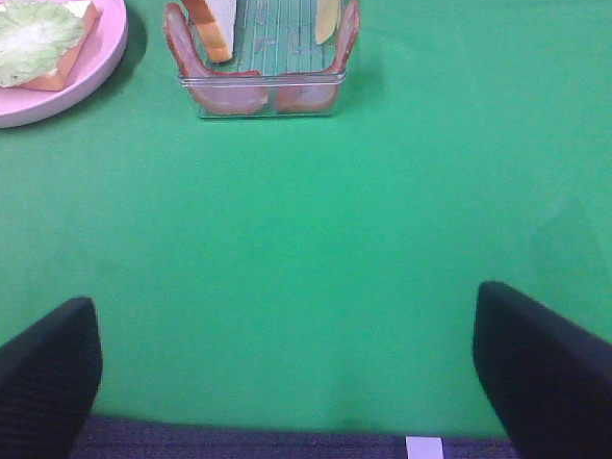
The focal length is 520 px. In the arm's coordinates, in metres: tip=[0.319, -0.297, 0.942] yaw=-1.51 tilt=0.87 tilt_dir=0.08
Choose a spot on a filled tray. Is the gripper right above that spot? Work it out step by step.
Filled tray: at (270, 88)
Spot straight below the gripper: (277, 418)
Gap right in the image: about -0.005 m
Gap up in the image: about 0.234 m
Image right, in the arm's axes = (cos(yaw), sin(yaw)) = (cos(-1.51), sin(-1.51)) = (0.061, -0.998)
Image up, in the arm's axes = (-sin(yaw), cos(yaw)) = (0.998, 0.061)
Move = gap right * image right + gap up * image up = -0.005 * (0.061, -0.998) + 0.234 * (0.998, 0.061) = (0.233, 0.019) m
Target = tip + move = (0.319, -0.297) + (0.233, 0.019) = (0.552, -0.278) m
Length of the move = sqrt(0.233^2 + 0.019^2) = 0.234 m
Lined up (within 0.02 m)? 0.234 >= 0.02, so no
